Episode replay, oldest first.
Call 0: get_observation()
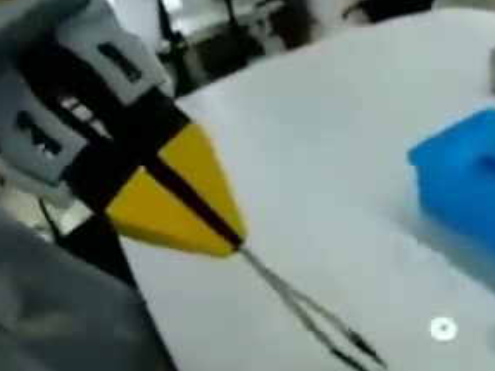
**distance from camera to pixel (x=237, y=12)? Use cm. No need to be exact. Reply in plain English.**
Roughly 204 cm from the viewpoint.

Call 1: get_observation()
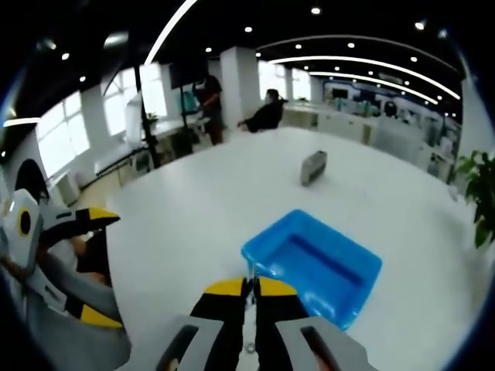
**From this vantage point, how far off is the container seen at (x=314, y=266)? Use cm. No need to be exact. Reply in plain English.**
It's roughly 23 cm from the lens.

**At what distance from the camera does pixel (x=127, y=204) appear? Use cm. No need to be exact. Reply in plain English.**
It's roughly 42 cm from the lens.

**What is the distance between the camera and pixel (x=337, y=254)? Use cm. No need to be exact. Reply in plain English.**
Close to 22 cm.

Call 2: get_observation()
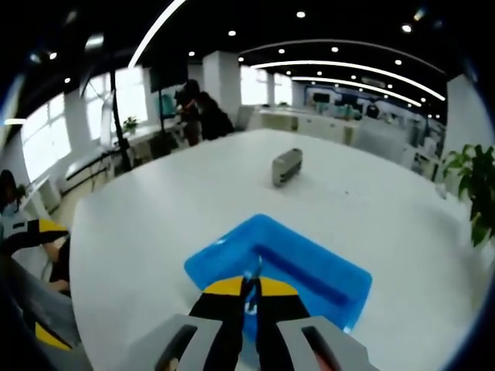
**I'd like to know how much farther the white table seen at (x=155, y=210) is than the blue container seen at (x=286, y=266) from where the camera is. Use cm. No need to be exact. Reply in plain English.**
Roughly 12 cm farther from the camera.

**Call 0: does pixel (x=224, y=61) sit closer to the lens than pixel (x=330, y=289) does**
No

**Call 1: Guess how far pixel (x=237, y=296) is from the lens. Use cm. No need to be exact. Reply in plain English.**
Depth: 7 cm.

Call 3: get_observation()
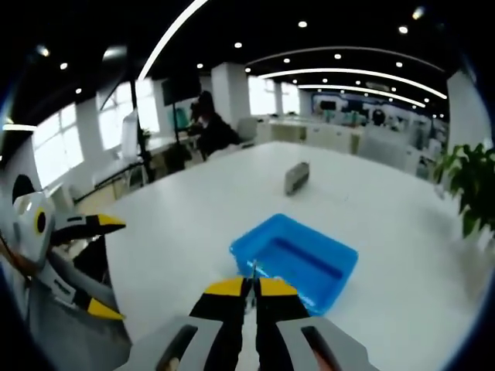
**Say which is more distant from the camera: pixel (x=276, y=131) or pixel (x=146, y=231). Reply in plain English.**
Pixel (x=276, y=131) is further.

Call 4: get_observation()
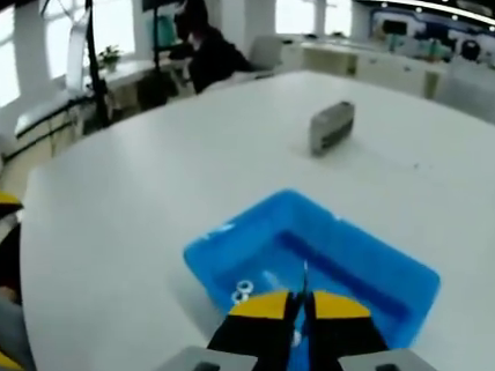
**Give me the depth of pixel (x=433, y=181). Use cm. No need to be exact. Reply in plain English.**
Close to 31 cm.

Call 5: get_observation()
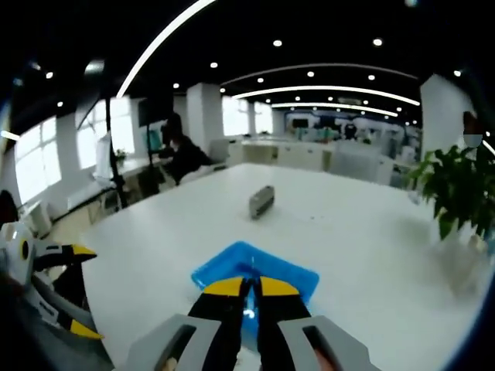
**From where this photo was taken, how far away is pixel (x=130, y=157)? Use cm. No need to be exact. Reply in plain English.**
316 cm, roughly.

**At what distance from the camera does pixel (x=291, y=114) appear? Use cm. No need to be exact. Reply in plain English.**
Somewhere near 484 cm.

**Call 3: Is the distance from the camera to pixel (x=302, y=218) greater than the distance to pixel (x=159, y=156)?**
No

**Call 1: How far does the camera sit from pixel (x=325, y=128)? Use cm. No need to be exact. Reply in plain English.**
About 219 cm.

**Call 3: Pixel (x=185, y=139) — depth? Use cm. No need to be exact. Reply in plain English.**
Estimated at 191 cm.

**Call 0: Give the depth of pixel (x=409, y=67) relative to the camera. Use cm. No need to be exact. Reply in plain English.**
Somewhere near 56 cm.

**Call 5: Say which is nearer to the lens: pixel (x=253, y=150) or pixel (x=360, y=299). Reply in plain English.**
Closer: pixel (x=360, y=299)

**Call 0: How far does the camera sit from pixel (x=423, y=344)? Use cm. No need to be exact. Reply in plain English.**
19 cm or so.

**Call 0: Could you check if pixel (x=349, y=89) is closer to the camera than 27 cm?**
No

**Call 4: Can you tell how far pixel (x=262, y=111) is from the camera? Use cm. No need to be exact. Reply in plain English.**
59 cm.

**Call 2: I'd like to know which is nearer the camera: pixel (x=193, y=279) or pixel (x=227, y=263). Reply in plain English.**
Pretty sure it's pixel (x=193, y=279).

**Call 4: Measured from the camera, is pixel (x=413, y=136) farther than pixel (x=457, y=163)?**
Yes

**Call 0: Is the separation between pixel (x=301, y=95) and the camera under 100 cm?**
Yes

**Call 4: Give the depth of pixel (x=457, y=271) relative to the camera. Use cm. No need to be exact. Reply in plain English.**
18 cm.

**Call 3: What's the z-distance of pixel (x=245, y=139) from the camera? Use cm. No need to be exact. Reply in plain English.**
Close to 218 cm.

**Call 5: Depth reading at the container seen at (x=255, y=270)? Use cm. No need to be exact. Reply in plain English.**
It's roughly 30 cm from the lens.

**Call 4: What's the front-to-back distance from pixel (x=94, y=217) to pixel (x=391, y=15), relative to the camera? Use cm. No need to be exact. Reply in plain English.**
314 cm farther.

